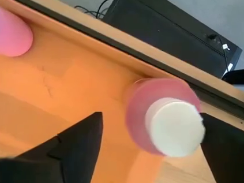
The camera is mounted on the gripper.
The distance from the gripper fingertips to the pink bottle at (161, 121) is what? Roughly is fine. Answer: 2 cm
